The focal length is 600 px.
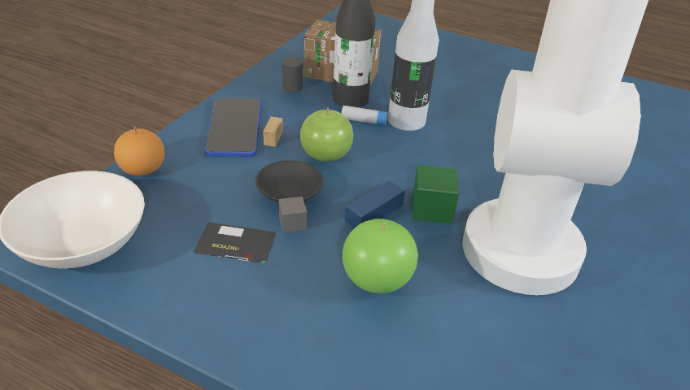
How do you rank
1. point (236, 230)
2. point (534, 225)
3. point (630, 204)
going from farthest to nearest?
point (630, 204) > point (236, 230) > point (534, 225)

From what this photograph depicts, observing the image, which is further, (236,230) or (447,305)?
(236,230)

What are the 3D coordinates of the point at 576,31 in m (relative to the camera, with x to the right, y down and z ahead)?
(0.203, -0.144, 0.529)

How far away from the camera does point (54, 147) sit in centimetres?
231.7

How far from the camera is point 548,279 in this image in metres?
0.658

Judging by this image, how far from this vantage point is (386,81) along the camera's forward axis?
3.443 ft

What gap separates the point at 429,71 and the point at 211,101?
34.9 cm

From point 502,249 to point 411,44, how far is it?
328mm

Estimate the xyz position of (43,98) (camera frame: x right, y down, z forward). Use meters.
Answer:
(-1.291, -0.413, 2.588)

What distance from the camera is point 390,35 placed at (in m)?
1.201

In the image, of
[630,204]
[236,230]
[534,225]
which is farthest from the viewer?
[630,204]

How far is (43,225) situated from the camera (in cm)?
70.6

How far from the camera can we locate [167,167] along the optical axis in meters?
0.824

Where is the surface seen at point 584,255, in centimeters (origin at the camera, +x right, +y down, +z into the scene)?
(27.2, 6.9, 68.5)

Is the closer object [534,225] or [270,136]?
[534,225]

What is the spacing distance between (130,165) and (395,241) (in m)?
0.369

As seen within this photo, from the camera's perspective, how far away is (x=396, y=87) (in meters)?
0.897

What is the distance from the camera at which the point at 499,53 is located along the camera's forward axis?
1.163 m

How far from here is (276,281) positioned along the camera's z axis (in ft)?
2.206

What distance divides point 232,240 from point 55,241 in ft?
0.658

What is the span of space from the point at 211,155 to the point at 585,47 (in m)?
0.515

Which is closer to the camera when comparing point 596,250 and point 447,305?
point 447,305

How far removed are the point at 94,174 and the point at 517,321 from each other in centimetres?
52.0
